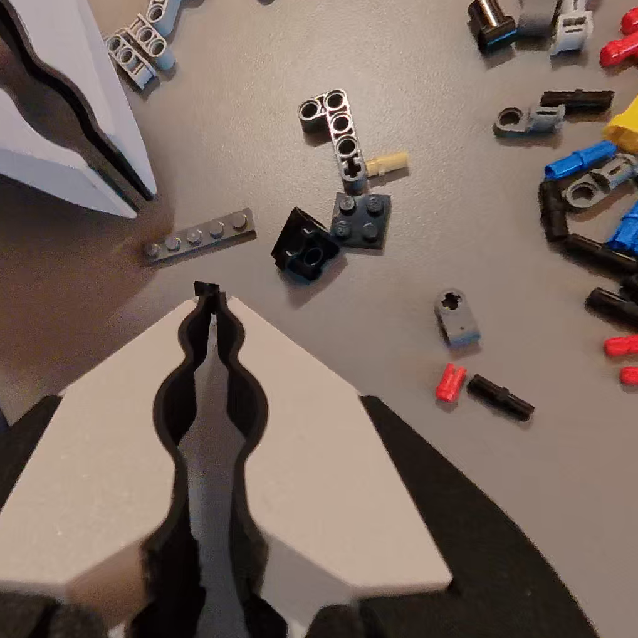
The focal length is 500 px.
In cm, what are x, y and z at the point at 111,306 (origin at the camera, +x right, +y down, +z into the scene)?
(-7.5, -0.4, 17.0)

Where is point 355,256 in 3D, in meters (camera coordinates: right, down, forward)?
(0.008, -0.019, 0.161)

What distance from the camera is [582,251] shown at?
0.149 meters

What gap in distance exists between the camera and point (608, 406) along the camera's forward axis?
0.476ft

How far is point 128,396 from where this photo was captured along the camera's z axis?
8.8 centimetres

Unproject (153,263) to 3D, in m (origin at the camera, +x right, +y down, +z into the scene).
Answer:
(-0.059, -0.019, 0.170)

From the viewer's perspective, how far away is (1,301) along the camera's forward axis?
0.176 metres

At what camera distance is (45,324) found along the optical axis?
17.2 centimetres

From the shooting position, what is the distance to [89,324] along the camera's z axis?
169 millimetres

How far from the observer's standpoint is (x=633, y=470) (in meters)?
0.141

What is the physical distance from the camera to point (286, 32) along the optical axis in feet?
0.589

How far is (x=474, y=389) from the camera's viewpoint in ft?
0.480
